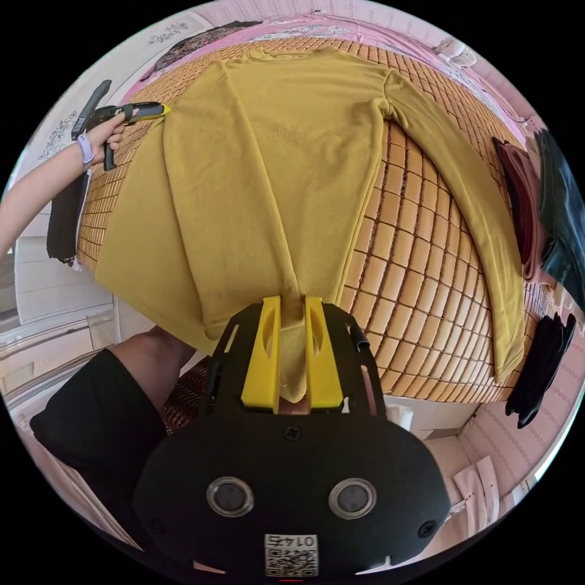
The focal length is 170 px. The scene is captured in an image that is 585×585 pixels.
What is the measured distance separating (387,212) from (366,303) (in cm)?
11.3

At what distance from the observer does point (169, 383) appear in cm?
29.7

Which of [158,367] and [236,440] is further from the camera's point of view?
[158,367]

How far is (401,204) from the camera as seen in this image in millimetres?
165

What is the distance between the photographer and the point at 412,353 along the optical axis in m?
0.188

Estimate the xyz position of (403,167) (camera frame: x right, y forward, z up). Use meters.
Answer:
(0.143, 0.155, 0.171)

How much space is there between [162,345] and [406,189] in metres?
0.534

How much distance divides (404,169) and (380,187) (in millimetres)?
51

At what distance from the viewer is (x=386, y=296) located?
184mm

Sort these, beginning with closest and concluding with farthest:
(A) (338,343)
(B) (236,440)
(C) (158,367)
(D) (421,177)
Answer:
1. (B) (236,440)
2. (A) (338,343)
3. (D) (421,177)
4. (C) (158,367)

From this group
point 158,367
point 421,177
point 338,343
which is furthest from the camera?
point 158,367

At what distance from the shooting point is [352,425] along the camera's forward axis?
4.5 cm

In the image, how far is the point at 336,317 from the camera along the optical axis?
98 millimetres

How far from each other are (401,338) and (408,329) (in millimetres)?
14

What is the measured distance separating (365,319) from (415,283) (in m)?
0.078

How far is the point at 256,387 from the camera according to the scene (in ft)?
0.206

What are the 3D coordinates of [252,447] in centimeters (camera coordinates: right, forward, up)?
(-1.2, 4.0, -4.5)

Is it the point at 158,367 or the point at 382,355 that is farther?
the point at 158,367

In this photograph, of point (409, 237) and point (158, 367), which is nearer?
point (409, 237)

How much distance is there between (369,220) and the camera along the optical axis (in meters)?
0.175

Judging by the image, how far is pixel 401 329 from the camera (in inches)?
7.34

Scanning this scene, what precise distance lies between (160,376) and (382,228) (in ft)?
1.553

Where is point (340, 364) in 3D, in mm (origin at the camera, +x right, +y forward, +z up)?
(21, 72, -29)
